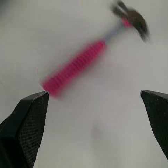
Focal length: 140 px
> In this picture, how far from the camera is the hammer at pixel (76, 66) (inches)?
Looks like 6.7 inches.
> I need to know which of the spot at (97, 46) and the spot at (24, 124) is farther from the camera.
The spot at (97, 46) sits farther back.
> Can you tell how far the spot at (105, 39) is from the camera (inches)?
Maybe 7.3 inches.
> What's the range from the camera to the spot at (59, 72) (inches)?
Close to 6.6 inches.
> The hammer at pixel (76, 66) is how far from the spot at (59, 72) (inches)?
0.9 inches
